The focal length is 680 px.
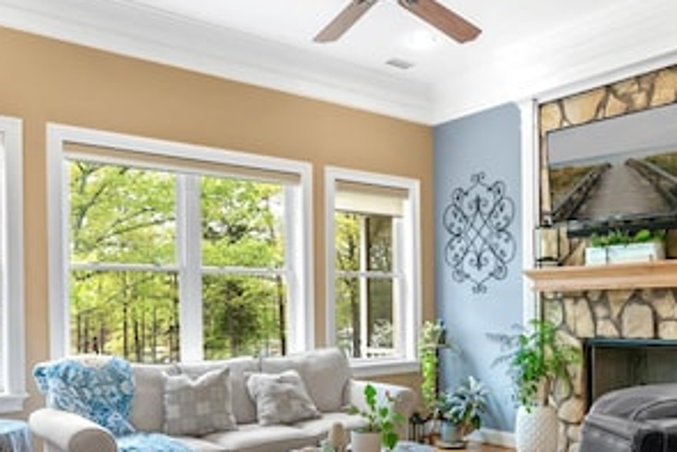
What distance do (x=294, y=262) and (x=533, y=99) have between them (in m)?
2.32

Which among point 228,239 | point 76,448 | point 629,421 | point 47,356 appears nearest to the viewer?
point 629,421

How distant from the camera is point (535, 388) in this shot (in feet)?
16.6

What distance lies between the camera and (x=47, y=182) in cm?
451

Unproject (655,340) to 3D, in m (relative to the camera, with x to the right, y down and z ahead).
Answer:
(2.23, 0.80, 4.45)

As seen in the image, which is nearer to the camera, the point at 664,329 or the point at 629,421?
the point at 629,421

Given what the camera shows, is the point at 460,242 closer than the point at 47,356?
No

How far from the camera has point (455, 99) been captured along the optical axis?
6226 millimetres

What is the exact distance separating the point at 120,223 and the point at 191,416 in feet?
4.89

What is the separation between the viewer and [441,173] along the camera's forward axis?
6405 mm

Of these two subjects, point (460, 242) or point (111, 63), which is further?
point (460, 242)

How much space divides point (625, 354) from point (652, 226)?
1037 millimetres

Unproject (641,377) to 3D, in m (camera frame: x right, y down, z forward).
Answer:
(2.28, 1.13, 4.75)

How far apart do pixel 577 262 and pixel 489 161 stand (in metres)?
1.31

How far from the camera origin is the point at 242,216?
213 inches

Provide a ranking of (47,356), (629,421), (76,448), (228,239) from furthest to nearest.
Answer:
(228,239), (47,356), (76,448), (629,421)

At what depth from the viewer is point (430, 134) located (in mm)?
6564

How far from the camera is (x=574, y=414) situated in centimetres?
493

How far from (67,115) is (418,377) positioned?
11.4ft

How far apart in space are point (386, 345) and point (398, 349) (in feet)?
0.45

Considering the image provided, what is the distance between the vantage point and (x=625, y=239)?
4.58 metres

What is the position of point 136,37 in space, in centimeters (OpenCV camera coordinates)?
(-130, -122, 495)

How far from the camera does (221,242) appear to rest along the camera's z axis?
5.27 meters
